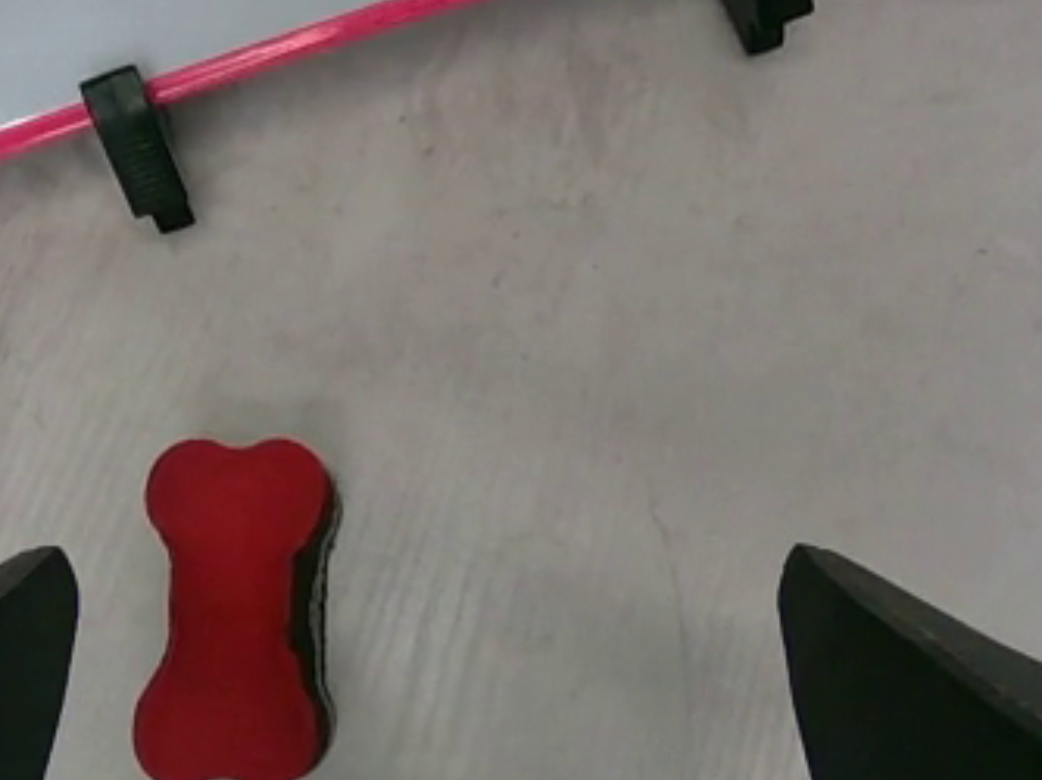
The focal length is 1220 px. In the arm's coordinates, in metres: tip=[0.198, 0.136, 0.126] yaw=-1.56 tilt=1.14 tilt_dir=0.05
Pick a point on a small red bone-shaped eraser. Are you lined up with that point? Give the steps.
Small red bone-shaped eraser: at (232, 706)
Where the gripper would land if lowered vertically: (481, 664)
Error right in the picture ≈ -0.049 m
Error up in the picture ≈ -0.008 m
Picture right, in the arm's axes = (cos(yaw), sin(yaw)) = (cos(-1.56), sin(-1.56)) = (0.011, -1.000)
Picture up, in the arm's axes = (-sin(yaw), cos(yaw)) = (1.000, 0.011)
Move = error right * picture right + error up * picture up = -0.049 * (0.011, -1.000) + (-0.008) * (1.000, 0.011) = (-0.009, 0.049) m
New position = tip + move = (0.198, 0.136) + (-0.009, 0.049) = (0.189, 0.185) m
Distance to move = sqrt((-0.009)^2 + 0.049^2) = 0.050 m
Lined up (within 0.02 m)? 0.050 >= 0.02, so no
